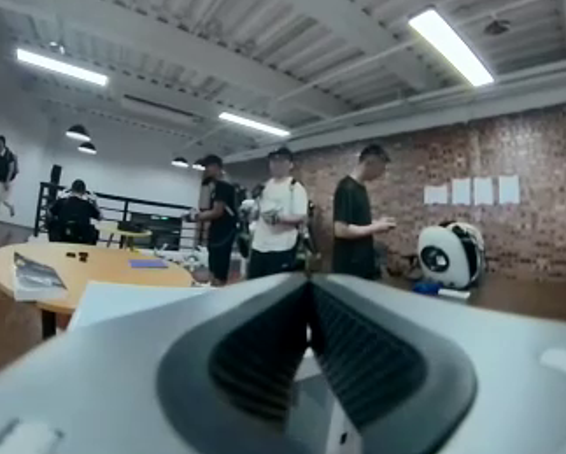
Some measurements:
Give the depth of the spot at (95,21) relative to the camera. [meters] -> 1.7 meters.
From where this photo was taken, how far away is the spot at (158,99) (meters)? -> 3.7 meters.
farther from camera: the spot at (202,128) or the spot at (216,27)? -> The spot at (202,128).
